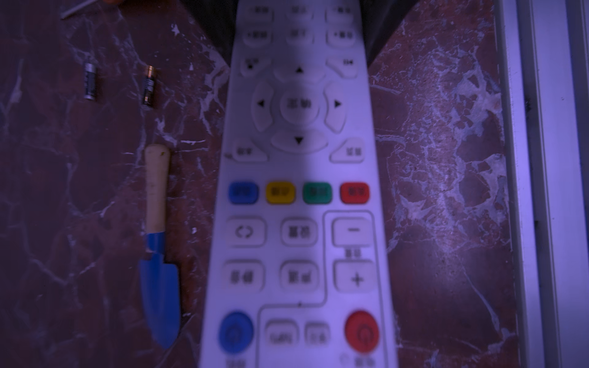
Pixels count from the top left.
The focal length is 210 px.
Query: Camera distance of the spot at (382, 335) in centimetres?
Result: About 5.0 cm from the camera.
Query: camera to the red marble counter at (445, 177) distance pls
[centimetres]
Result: That's 17.1 cm.
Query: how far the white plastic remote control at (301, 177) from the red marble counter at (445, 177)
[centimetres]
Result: I'd say 16.3 cm.
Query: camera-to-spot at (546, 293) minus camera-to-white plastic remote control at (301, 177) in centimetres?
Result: It's 9.4 cm farther away.
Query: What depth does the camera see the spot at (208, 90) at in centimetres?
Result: About 22.9 cm.
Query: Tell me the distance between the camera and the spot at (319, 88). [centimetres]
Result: Looks like 6.6 cm.
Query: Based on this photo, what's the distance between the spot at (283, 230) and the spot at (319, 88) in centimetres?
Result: Looks like 4.3 cm.
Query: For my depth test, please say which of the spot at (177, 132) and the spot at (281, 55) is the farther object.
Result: Probably the spot at (177, 132).
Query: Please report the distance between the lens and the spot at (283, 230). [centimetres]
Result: 5.6 cm from the camera.
